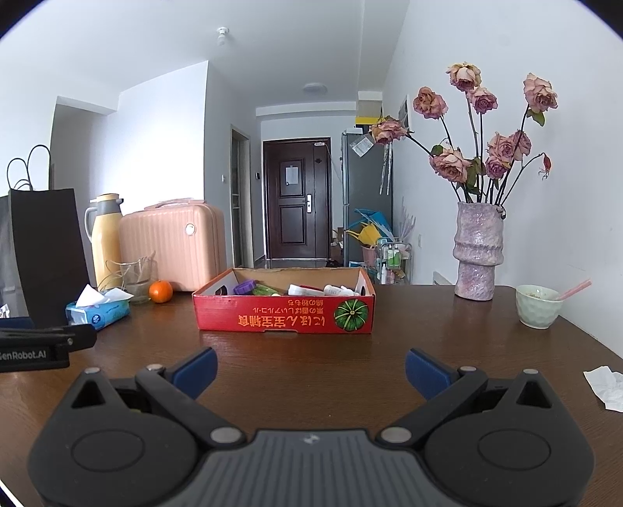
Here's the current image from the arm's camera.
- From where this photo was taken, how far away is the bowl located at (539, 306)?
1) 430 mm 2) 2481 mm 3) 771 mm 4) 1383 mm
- 1) 430 mm
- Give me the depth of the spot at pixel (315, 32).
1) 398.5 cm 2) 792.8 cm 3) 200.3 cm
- 3) 200.3 cm
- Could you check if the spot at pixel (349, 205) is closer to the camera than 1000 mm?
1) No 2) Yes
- 1) No
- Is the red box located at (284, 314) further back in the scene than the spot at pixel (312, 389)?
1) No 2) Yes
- 2) Yes
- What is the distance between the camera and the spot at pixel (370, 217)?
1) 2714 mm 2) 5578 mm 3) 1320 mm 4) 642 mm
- 1) 2714 mm
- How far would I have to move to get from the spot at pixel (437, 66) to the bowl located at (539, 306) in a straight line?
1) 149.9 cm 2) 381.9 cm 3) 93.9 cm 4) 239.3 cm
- 1) 149.9 cm
